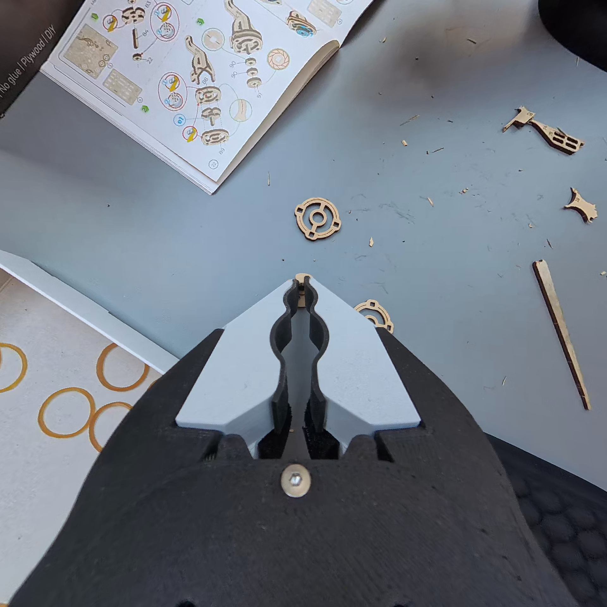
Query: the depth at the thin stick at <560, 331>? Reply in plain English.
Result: Approximately 17.7 centimeters.
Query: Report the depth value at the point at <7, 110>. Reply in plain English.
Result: Looks like 16.2 centimeters.
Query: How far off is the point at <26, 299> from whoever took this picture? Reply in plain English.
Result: That's 14.7 centimeters.
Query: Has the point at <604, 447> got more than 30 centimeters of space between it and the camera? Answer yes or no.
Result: no
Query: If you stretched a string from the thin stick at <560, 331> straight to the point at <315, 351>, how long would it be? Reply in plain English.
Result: Roughly 17.2 centimeters.
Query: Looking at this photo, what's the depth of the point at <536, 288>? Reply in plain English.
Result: I'd estimate 18.3 centimeters.
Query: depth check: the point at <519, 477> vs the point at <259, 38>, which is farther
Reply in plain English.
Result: It would be the point at <259, 38>.
